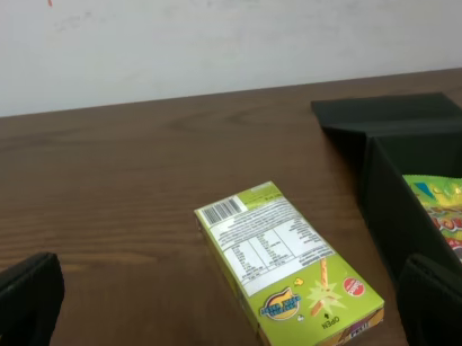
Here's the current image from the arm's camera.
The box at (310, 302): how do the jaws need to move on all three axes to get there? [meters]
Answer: 0.055 meters to the right, then 0.128 meters down, then 0.100 meters forward.
